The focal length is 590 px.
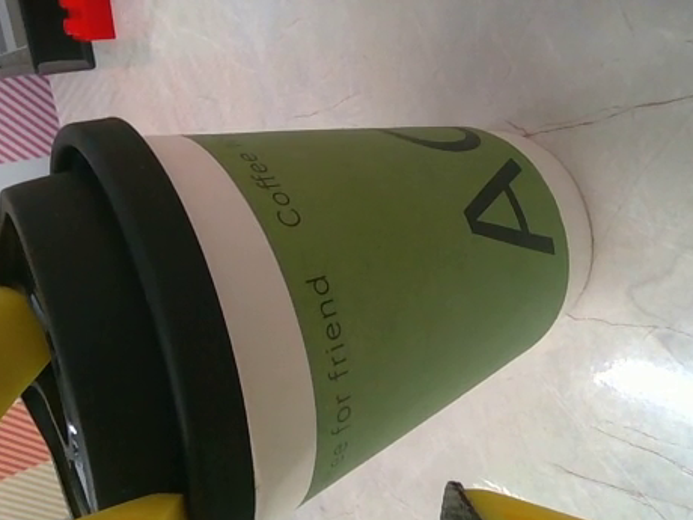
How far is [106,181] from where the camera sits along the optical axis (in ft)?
0.298

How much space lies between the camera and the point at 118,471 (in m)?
0.080

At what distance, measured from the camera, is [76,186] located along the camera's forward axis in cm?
9.7

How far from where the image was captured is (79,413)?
0.258 feet

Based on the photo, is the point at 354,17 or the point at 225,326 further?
the point at 354,17

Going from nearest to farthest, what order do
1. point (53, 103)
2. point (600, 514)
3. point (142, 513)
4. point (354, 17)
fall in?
point (142, 513)
point (600, 514)
point (354, 17)
point (53, 103)

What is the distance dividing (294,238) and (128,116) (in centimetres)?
35.2

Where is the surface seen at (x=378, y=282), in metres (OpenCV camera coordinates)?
(0.005, 0.004, 0.102)

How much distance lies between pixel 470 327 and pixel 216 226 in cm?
5.6

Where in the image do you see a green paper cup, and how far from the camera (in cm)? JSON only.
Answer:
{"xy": [407, 281], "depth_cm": 10.6}

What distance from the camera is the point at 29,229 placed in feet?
0.290

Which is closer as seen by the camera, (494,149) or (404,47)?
(494,149)

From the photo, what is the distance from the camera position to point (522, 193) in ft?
0.449

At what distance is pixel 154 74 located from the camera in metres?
0.351

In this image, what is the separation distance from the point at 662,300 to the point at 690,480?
0.151ft

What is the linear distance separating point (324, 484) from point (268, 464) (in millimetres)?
21

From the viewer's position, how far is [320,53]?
22.3 centimetres

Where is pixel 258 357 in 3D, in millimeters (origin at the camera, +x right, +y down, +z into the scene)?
(-13, 14, 86)
